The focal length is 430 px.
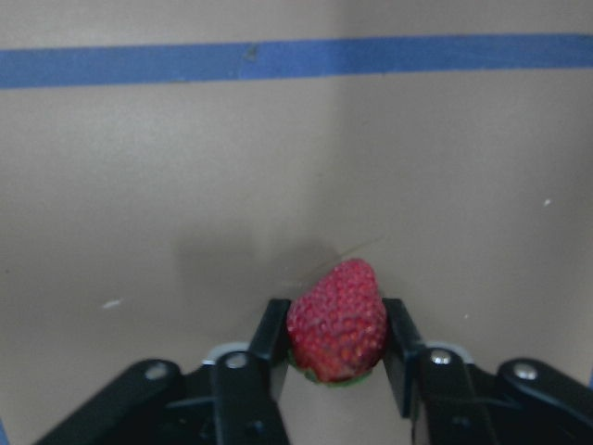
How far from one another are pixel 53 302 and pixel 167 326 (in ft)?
0.119

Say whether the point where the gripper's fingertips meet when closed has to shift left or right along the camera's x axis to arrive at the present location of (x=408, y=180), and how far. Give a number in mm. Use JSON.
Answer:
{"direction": "right", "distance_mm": 22}

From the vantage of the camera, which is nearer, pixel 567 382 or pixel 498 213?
pixel 567 382

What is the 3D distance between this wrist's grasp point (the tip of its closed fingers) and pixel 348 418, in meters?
0.042

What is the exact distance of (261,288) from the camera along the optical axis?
146mm

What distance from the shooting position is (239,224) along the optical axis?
137 mm

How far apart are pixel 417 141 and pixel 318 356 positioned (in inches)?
2.82

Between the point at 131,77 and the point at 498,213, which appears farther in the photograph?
the point at 498,213

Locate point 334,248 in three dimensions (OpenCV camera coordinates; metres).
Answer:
(0.010, 0.009, 0.144)

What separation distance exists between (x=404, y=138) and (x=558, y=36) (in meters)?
0.054

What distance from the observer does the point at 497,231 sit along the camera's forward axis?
5.89 inches

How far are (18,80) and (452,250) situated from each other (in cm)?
14.1

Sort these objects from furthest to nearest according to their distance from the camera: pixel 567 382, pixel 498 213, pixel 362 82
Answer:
1. pixel 498 213
2. pixel 362 82
3. pixel 567 382

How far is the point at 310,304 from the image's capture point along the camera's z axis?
0.134 m

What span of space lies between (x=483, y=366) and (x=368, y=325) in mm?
72

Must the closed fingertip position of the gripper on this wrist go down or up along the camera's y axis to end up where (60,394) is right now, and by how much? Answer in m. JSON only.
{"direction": "down", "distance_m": 0.022}

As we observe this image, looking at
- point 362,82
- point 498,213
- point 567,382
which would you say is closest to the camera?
point 567,382

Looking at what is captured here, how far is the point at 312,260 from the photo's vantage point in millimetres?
145

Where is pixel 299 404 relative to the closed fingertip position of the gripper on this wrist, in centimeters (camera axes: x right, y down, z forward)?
(-1.3, 3.1, 0.6)

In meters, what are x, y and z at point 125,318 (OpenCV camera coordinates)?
(-0.059, 0.032, 0.144)

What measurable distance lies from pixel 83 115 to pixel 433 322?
0.438 feet

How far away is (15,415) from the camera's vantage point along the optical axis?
15.2 cm

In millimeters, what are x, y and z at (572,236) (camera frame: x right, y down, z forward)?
(96, 6, 154)

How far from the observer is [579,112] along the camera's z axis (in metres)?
0.138

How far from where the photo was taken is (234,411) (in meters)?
0.084

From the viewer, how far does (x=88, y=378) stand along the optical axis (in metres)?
0.150

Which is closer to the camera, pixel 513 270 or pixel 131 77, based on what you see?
pixel 131 77
